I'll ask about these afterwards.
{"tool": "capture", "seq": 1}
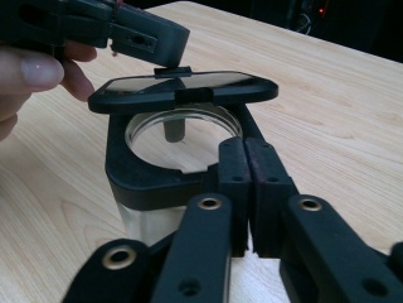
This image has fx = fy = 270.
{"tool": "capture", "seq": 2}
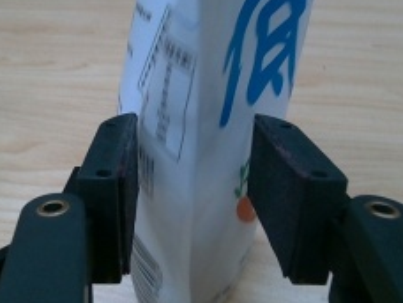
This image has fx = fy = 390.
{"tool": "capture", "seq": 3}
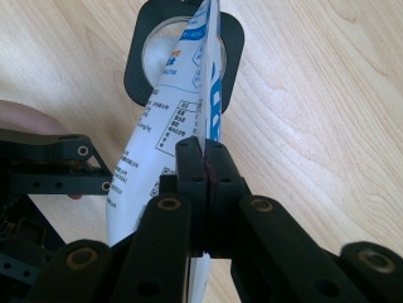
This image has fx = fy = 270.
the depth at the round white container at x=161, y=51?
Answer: ~0.18 metres
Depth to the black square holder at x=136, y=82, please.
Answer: ~0.18 metres
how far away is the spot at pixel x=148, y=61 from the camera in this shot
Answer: ~0.18 metres
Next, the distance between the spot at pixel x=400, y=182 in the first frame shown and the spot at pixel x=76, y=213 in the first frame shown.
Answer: ~0.26 metres
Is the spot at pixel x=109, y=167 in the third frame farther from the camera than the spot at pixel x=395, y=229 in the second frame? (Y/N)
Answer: Y
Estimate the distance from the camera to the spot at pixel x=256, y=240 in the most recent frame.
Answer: ~0.06 metres
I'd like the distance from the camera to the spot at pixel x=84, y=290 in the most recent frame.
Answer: ~0.05 metres
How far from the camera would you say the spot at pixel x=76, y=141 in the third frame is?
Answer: ~0.13 metres
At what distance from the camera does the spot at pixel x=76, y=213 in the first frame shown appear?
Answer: ~0.20 metres
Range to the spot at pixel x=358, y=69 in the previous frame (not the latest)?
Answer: ~0.28 metres
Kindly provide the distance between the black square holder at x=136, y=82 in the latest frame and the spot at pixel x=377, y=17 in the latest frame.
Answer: ~0.26 metres
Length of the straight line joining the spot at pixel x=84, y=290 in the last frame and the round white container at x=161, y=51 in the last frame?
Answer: ~0.16 metres
